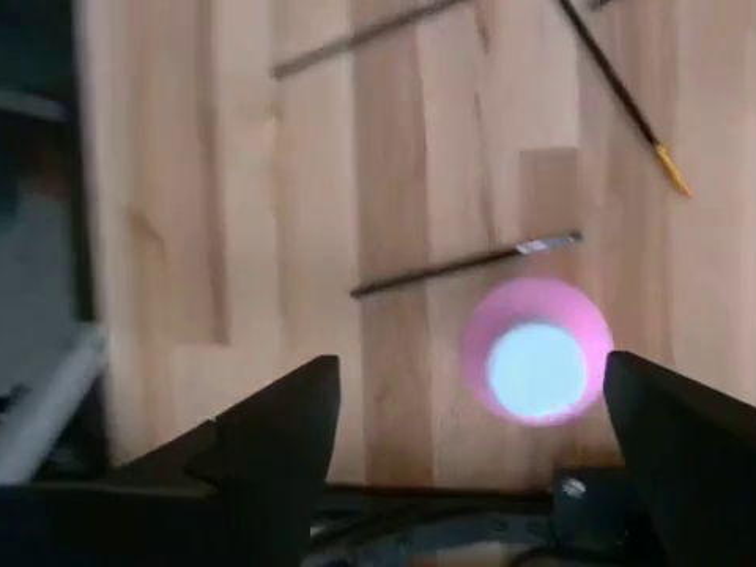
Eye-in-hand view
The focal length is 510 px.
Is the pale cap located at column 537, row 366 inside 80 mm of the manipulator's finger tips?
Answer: Yes.
